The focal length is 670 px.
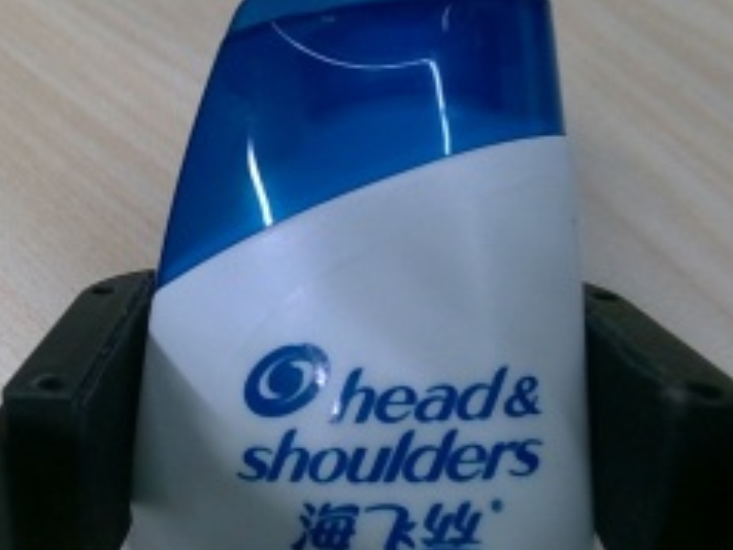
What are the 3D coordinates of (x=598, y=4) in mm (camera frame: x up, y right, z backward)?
(57, 48, -148)

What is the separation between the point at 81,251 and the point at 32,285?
0.012 meters

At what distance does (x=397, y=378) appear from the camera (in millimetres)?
74

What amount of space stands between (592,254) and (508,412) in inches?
2.75

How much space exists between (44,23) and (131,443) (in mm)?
104

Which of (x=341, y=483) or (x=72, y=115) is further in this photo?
(x=72, y=115)

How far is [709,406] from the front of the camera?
2.82 inches

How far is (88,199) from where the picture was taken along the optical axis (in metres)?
0.131

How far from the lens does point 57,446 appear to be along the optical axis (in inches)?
2.57

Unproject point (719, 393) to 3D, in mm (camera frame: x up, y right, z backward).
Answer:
(-12, 35, -73)

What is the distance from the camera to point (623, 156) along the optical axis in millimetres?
142

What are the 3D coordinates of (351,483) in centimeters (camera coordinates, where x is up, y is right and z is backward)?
(-2.3, -0.2, -7.3)

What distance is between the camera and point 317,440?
0.241ft

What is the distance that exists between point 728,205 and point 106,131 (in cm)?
12.5

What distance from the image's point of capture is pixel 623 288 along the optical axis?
0.137 metres

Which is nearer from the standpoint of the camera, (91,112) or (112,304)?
(112,304)

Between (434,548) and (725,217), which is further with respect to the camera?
(725,217)

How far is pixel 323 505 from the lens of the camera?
0.240 feet

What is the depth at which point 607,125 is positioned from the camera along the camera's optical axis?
143 millimetres

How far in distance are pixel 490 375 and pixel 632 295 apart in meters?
0.071
